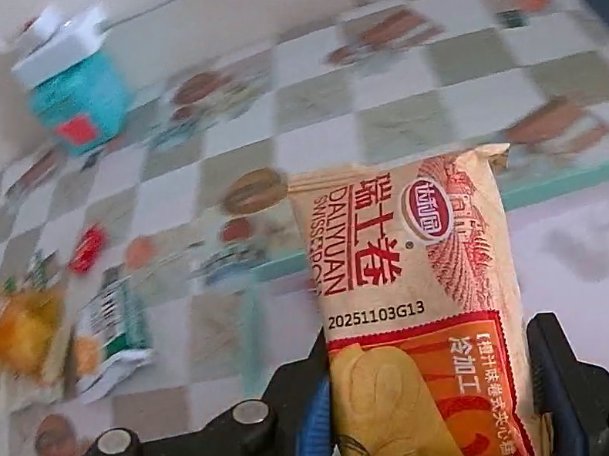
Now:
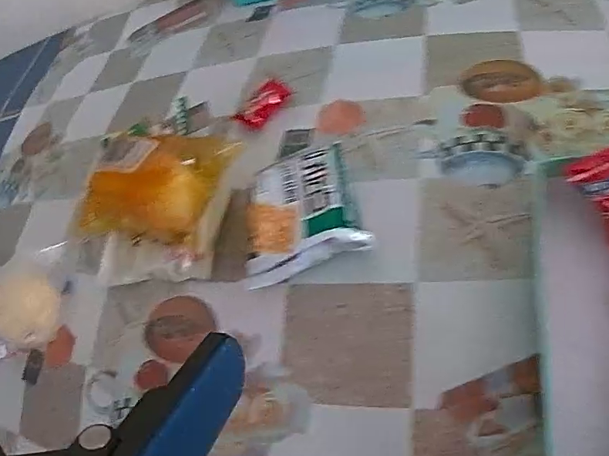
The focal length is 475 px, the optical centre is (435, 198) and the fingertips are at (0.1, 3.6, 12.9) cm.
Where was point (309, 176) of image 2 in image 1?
[105, 311]
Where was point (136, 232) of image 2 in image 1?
[15, 369]
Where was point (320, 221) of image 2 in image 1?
[112, 347]
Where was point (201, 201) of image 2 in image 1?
[43, 342]
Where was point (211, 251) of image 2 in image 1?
[61, 378]
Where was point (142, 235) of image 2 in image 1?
[19, 371]
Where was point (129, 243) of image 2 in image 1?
[13, 378]
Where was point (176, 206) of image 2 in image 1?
[24, 350]
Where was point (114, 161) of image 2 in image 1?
out of view
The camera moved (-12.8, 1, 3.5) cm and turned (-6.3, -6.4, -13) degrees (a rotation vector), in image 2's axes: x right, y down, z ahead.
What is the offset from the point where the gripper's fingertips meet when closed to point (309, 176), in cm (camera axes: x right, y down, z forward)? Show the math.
Same point in image 1: (105, 311)
Lens distortion: too large to triangulate
Depth ≈ 24.1 cm
Right of the camera ≈ -6.6 cm
Down from the camera ≈ -1.1 cm
From the fingertips = (right, down, depth) − fingertips = (-6.6, -1.1, 24.1) − (0.1, 3.6, 12.9) = (-6.7, -4.7, 11.2) cm
If I closed now, would that point be between the fingertips? no
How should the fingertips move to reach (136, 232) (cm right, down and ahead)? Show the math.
Same point in image 1: (15, 369)
Lens distortion: too large to triangulate
Depth ≈ 23.5 cm
Right of the camera ≈ -17.3 cm
Down from the camera ≈ 2.0 cm
From the fingertips = (right, down, depth) − fingertips = (-17.3, 2.0, 23.5) − (0.1, 3.6, 12.9) = (-17.4, -1.6, 10.6) cm
If I closed now, would that point be between the fingertips? no
